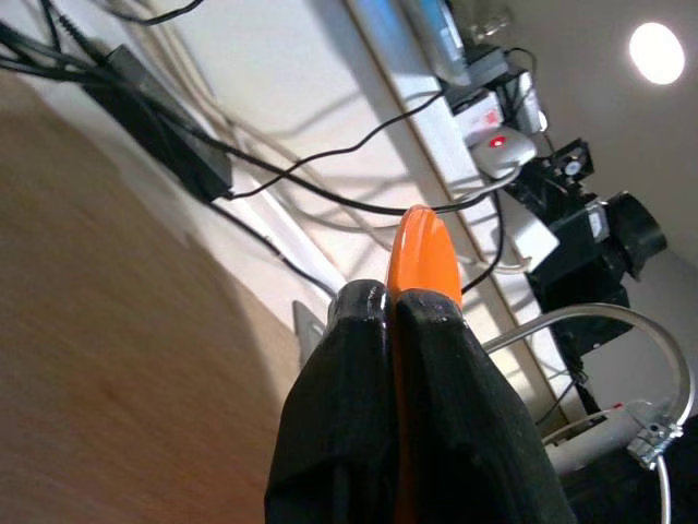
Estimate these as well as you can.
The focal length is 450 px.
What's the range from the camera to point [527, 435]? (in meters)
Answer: 0.061 meters
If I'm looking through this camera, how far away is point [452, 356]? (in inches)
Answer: 2.7 inches
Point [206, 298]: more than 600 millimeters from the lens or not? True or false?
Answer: False
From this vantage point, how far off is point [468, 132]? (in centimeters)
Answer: 52.4 centimeters
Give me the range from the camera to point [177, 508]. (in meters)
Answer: 0.197 meters
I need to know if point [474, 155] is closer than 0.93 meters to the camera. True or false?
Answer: True
